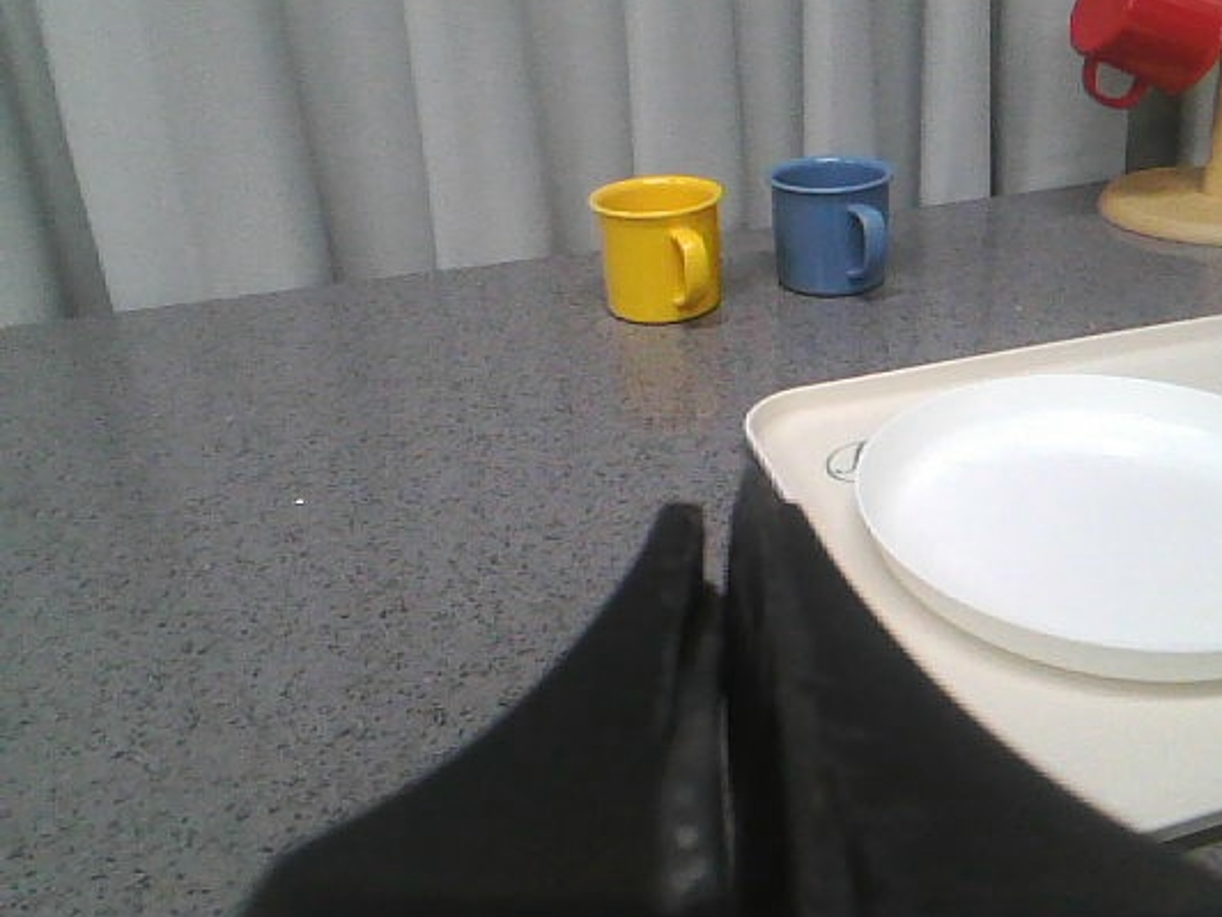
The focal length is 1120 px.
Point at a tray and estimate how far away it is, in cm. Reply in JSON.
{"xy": [1177, 757], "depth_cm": 31.5}
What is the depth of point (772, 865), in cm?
7.6
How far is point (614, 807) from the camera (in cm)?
6.3
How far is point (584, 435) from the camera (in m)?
0.52
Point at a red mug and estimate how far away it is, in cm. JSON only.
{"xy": [1151, 19], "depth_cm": 67.3}
